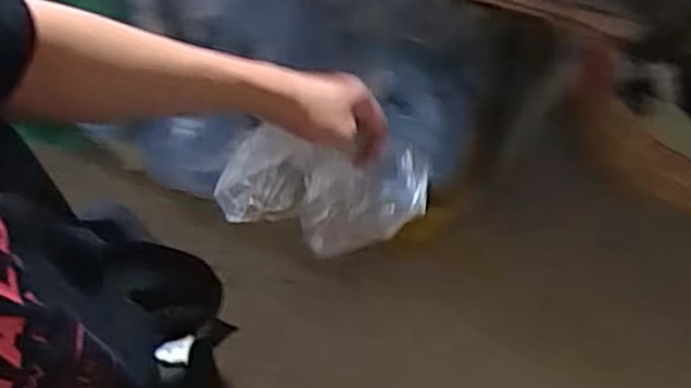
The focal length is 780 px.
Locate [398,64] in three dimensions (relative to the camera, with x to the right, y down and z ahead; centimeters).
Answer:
(7.6, -18.7, 112.2)

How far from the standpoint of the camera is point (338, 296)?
4.907 feet

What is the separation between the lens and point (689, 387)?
1531 mm

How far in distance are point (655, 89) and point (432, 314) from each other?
66.8cm

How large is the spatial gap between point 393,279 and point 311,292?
162 mm

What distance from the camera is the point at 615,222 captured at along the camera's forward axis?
1.494 metres

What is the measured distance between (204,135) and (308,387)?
58.8cm

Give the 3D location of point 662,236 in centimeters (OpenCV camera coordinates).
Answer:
(60.7, 8.1, 151.1)

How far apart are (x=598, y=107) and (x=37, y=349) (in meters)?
0.948

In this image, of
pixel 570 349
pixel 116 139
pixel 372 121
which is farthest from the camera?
pixel 570 349

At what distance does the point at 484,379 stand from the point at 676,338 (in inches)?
16.17

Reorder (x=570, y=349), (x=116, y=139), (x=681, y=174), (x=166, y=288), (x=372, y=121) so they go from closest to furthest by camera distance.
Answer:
1. (x=166, y=288)
2. (x=372, y=121)
3. (x=681, y=174)
4. (x=116, y=139)
5. (x=570, y=349)

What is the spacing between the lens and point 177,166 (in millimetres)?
1187

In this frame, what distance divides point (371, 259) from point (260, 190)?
29.25 inches

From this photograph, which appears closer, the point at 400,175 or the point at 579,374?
the point at 400,175

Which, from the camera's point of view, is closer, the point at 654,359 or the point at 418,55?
the point at 418,55

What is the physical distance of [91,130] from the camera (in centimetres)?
120.8

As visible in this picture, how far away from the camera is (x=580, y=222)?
1472 millimetres

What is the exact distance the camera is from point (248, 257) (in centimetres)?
150.7

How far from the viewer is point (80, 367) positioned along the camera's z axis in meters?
0.381

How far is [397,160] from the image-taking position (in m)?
0.745

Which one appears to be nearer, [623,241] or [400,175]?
[400,175]

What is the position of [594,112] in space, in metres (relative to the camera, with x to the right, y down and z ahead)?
(0.360, -0.118, 1.132)
